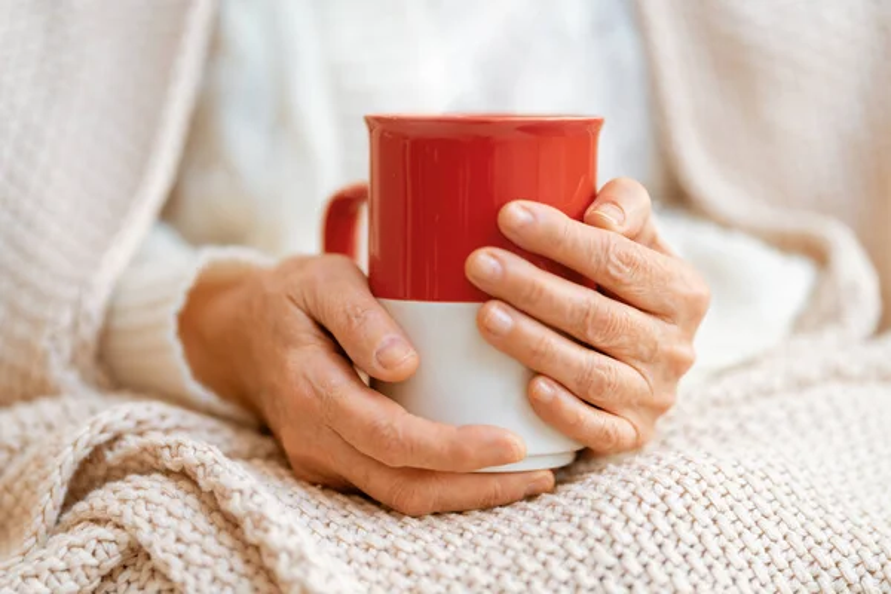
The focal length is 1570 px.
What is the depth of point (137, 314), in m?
0.587
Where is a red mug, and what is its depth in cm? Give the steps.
Location: (437, 242)
Edges: (461, 115), (493, 468)
Apparent span = sqrt((493 - 461)**2 + (468 - 115)**2) = 354 px
Physical span ~ 10.5 cm
Distance from the camera = focal length * physical span / apparent span = 1570 * 10.5 / 354 = 46.6 cm
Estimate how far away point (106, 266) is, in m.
0.594
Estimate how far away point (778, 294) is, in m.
0.648
